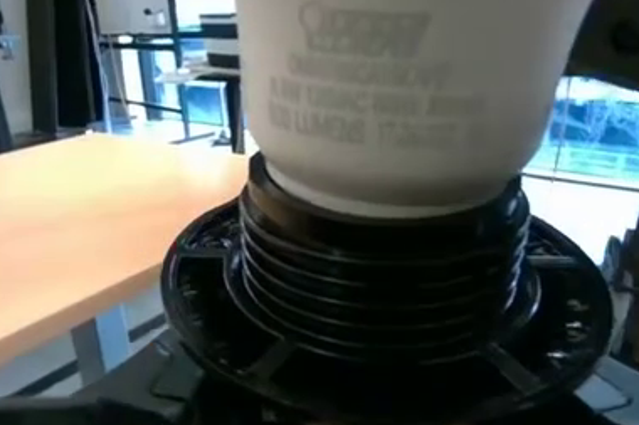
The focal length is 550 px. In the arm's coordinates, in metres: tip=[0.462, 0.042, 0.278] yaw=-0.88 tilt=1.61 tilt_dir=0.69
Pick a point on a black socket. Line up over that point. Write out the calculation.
Black socket: at (384, 318)
Spot straight below the gripper: below the picture
Error right in the picture ≈ 0.003 m
Error up in the picture ≈ -0.037 m, ignoring height (the point only appears above the landing spot because of the viewpoint)
Picture right, in the arm's axes = (cos(yaw), sin(yaw)) = (cos(-0.88), sin(-0.88)) = (0.637, -0.771)
Picture up, in the arm's axes = (-sin(yaw), cos(yaw)) = (0.771, 0.637)
Move = error right × picture right + error up × picture up = 0.003 × (0.637, -0.771) + (-0.037) × (0.771, 0.637) = (-0.027, -0.026) m
Goal = tip + move = (0.462, 0.042) + (-0.027, -0.026) = (0.435, 0.016) m
Length of the move = √((-0.027)² + (-0.026)²) = 0.037 m
Lined up already (within 0.02 m)? 0.037 ≥ 0.02, so no
